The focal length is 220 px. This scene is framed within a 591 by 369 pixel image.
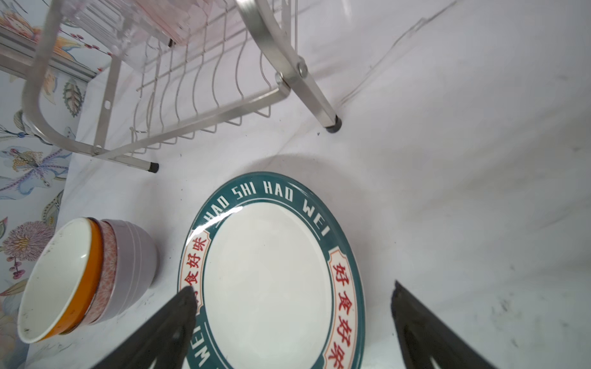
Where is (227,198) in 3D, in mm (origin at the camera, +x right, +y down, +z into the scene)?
(-74, 13, 230)

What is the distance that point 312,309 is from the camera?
18.2 cm

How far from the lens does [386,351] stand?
6.43 inches

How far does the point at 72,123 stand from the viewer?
61.5 cm

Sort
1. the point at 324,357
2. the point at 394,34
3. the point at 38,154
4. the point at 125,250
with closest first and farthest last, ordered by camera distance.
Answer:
the point at 324,357, the point at 394,34, the point at 125,250, the point at 38,154

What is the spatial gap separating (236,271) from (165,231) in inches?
6.15

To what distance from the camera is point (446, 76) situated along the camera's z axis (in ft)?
0.558

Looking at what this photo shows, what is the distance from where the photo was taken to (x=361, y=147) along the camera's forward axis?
0.194 m

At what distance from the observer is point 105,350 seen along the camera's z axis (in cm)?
33.9

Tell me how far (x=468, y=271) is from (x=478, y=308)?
0.83 inches

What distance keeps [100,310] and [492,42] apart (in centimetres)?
42.9

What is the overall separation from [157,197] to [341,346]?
321 mm

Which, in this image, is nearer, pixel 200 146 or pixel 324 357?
pixel 324 357

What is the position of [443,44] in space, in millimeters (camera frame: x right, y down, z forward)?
(121, -108, 174)

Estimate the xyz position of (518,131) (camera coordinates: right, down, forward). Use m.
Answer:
(0.149, -0.033, 0.145)

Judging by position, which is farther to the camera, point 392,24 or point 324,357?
point 392,24

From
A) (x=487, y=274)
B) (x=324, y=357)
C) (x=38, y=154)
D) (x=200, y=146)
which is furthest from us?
(x=38, y=154)

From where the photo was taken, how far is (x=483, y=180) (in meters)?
0.150

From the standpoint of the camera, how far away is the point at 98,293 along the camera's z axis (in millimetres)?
223

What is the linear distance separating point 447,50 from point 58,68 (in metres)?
0.913

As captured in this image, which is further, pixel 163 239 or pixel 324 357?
pixel 163 239

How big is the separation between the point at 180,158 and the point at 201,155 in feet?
0.157

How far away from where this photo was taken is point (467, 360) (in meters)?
0.060
